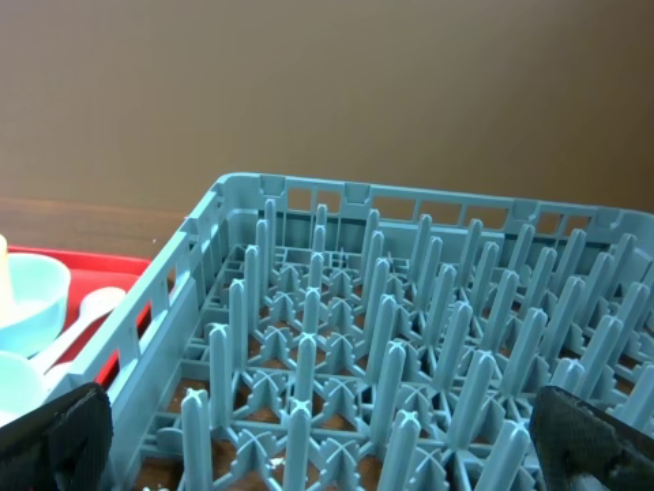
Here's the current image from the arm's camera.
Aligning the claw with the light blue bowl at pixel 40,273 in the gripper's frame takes 25 cm to the left and 11 cm down.
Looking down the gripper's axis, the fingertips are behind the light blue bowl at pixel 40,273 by 27 cm.
